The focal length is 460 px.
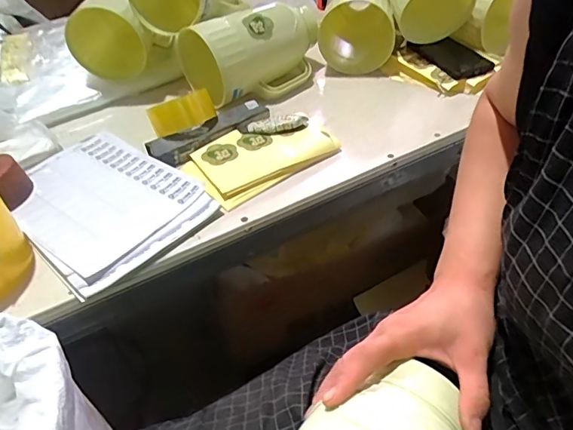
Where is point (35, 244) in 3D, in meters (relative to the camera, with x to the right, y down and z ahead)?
(-0.322, 0.038, 0.594)

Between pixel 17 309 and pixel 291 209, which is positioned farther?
pixel 291 209

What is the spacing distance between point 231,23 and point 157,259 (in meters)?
0.417

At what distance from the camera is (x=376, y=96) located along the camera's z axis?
81.7cm

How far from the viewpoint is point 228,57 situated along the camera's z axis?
724 mm

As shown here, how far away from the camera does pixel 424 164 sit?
2.366 ft

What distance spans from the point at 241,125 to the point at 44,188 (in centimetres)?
30.8

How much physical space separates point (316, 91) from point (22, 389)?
2.186 ft

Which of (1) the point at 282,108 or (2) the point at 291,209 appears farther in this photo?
(1) the point at 282,108

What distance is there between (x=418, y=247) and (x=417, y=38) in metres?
0.425

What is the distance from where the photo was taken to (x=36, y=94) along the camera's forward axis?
2.770 ft

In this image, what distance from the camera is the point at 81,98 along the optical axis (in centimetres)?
86.7

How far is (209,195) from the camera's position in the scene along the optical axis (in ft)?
2.053

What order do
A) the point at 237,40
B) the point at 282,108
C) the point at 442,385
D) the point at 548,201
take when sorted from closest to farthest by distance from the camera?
the point at 548,201 < the point at 442,385 < the point at 237,40 < the point at 282,108

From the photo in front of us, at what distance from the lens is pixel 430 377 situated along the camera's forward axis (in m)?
0.350

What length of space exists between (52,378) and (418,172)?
56.4 centimetres

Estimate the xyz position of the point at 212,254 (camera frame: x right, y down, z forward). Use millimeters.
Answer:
(-96, 52, 606)

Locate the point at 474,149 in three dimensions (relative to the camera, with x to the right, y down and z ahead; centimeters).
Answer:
(18.7, -6.5, 46.1)

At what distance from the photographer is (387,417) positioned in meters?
0.317

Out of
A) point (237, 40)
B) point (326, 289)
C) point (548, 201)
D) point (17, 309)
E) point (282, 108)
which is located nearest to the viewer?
point (548, 201)

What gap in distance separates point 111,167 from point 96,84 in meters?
0.259

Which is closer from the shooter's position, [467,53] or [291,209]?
[291,209]

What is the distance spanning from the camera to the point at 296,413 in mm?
407
